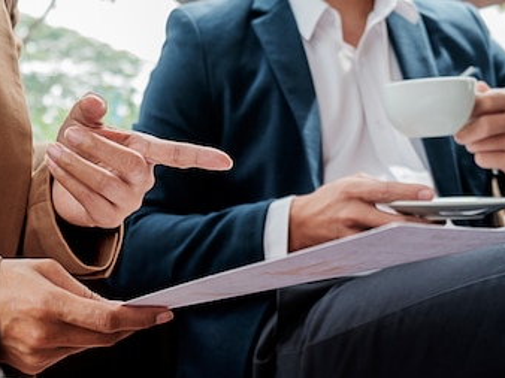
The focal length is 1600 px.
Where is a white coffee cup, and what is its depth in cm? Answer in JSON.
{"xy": [429, 105], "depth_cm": 135.6}
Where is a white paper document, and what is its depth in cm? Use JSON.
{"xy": [341, 259], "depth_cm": 99.9}
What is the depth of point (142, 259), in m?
1.45
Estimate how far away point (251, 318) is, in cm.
140.3
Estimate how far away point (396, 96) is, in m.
1.37
